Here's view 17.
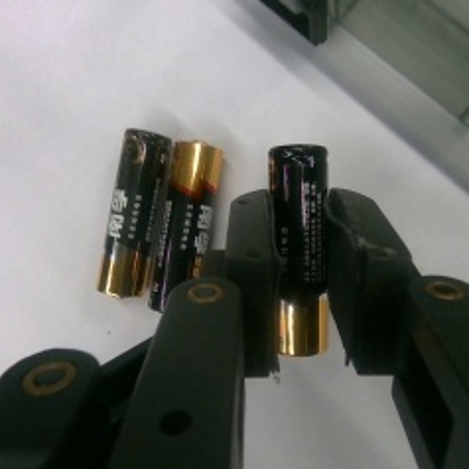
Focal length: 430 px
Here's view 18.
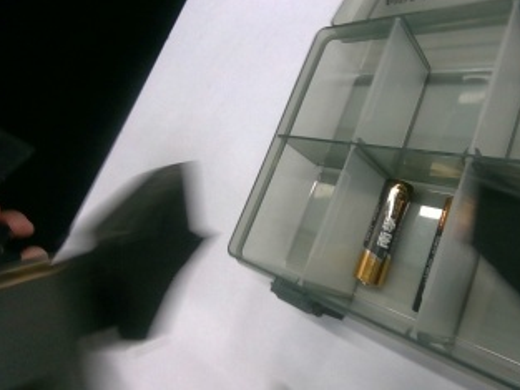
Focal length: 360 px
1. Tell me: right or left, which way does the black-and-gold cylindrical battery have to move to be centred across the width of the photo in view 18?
left
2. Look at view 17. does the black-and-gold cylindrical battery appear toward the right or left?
left
